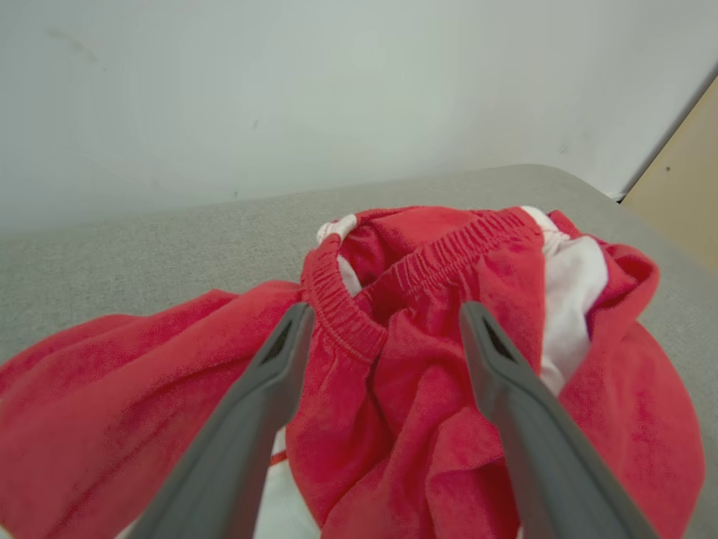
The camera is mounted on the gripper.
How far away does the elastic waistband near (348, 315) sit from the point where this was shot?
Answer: 0.138m
